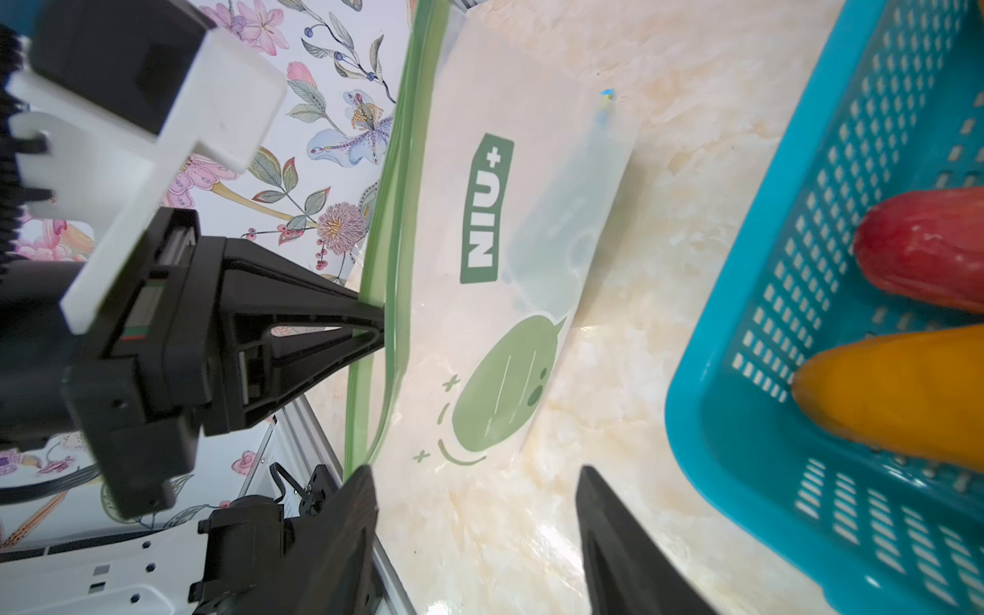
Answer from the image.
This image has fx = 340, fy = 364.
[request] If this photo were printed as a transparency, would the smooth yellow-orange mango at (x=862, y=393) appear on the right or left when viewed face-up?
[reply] Right
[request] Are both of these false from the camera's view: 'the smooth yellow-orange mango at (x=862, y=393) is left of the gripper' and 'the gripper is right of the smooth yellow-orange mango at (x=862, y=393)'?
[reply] Yes
